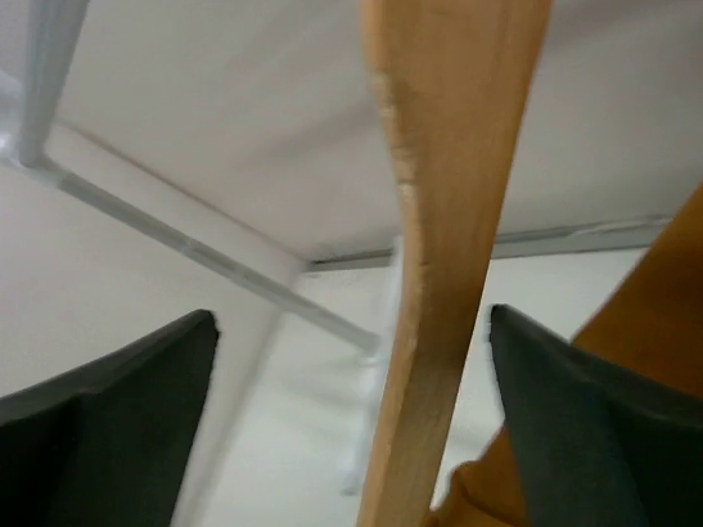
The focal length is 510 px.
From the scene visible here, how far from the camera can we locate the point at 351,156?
62.9 centimetres

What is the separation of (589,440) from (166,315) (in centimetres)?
92.1

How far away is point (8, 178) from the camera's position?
0.806 m

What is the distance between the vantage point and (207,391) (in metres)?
0.142

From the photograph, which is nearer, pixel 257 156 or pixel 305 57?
pixel 305 57

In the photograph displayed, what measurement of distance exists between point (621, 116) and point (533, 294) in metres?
0.231

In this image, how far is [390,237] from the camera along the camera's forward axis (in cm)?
80.9

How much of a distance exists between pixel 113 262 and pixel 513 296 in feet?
2.179

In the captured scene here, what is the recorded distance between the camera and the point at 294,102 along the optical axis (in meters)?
0.567

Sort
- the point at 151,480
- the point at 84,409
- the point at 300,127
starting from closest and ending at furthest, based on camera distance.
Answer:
the point at 84,409
the point at 151,480
the point at 300,127

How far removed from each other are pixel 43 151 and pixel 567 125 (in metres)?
0.453

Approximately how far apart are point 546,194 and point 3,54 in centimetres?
78.7

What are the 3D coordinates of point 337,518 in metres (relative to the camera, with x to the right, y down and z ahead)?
(-0.017, 0.320, 0.641)

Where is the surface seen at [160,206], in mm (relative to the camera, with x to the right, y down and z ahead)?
(-346, -104, 927)

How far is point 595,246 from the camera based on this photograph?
0.537 m

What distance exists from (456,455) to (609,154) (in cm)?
34.2

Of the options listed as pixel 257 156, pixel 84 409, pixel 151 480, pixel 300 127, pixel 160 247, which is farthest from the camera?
pixel 160 247

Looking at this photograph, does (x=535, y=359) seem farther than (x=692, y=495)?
Yes

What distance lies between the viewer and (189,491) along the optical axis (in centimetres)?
92.9

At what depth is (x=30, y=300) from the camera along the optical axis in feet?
2.667

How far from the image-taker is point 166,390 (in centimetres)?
11.4

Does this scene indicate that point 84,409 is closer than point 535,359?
Yes

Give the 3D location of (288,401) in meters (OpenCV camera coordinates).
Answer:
(-0.105, 0.232, 0.862)
